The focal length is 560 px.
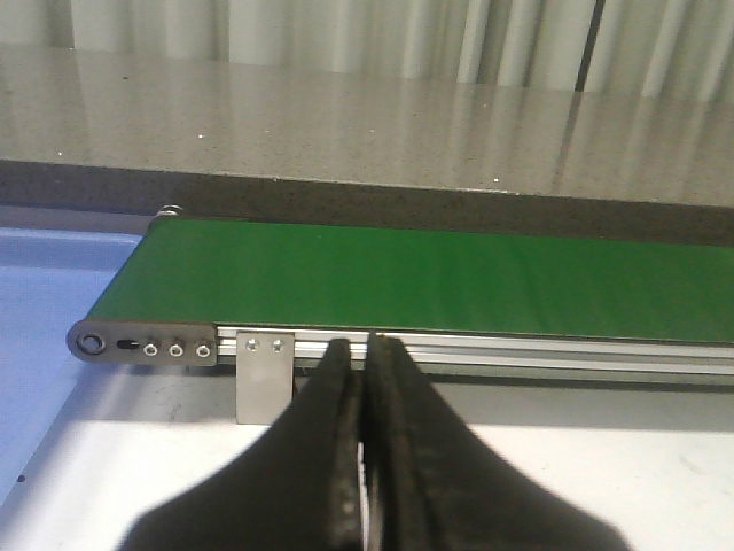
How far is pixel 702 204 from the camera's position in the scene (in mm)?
528

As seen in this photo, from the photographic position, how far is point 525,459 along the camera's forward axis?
13.77 inches

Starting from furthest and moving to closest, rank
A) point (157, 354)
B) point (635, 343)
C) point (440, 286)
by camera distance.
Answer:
point (440, 286) > point (635, 343) > point (157, 354)

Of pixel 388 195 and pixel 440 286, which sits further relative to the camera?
pixel 388 195

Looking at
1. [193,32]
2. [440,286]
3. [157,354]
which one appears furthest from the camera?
[193,32]

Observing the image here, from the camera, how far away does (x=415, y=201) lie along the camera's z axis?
1.681 feet

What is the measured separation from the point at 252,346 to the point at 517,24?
36.82 inches

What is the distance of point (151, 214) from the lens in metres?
0.51

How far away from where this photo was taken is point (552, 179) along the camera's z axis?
0.56 m

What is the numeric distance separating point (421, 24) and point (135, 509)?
3.115ft

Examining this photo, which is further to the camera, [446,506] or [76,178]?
[76,178]

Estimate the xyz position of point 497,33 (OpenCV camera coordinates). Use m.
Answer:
(0.245, -0.410, 1.074)

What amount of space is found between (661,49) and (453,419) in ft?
3.97

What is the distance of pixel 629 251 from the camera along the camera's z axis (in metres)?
0.46

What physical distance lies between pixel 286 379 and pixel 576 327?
183 mm

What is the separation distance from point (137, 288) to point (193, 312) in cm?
4.8

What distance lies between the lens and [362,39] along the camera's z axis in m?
1.06

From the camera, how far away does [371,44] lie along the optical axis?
106.3cm

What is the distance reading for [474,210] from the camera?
519 mm

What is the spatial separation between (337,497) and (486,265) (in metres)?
0.37

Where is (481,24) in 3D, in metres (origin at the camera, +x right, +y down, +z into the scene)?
(0.210, -0.417, 1.049)

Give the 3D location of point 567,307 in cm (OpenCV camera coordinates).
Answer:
(13.3, 3.8, 37.7)

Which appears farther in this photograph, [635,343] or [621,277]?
[621,277]
